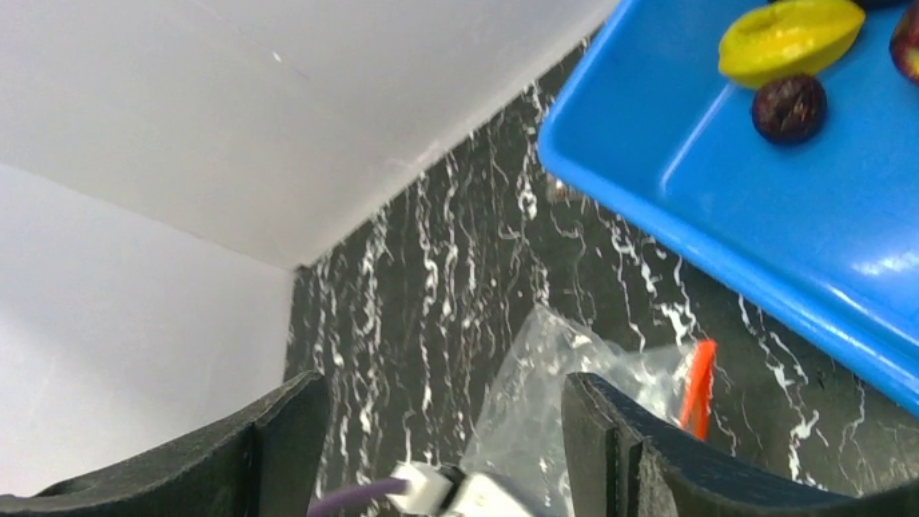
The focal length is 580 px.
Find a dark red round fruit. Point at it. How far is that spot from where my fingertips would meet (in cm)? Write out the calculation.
Where the fingertips would meet: at (442, 384), depth ≈ 14.9 cm
Dark red round fruit: at (791, 100), depth ≈ 40.6 cm
Forward = object depth − fingertip depth = 40.6 − 14.9 = 25.7 cm
Right of the fingertips ≈ 23.2 cm
Down from the fingertips ≈ -17.0 cm
Total distance = √(forward² + right² + down²) = √(25.7² + 23.2² + (-17.0)²) = 38.6 cm
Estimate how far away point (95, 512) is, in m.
0.058
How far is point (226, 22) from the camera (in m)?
0.673
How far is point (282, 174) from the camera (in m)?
0.886
